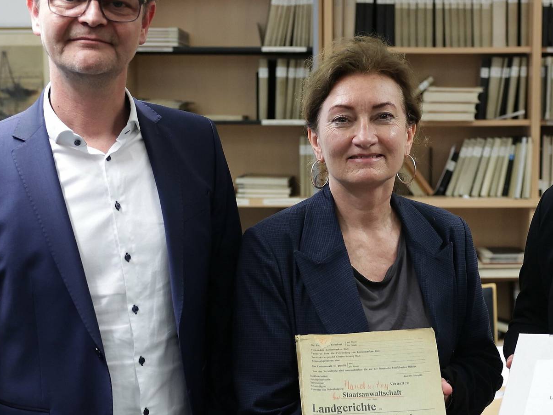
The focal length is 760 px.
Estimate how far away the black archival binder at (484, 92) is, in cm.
482.4
